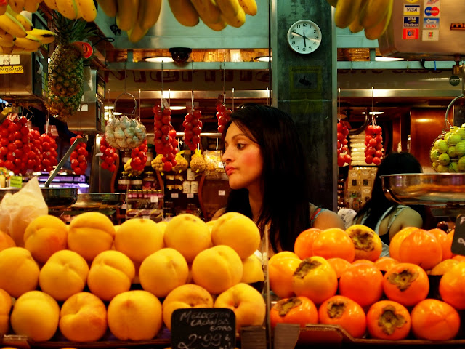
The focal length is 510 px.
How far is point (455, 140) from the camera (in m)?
3.682
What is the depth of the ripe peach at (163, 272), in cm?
109.1
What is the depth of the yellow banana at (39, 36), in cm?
351.8
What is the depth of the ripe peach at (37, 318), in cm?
104.7
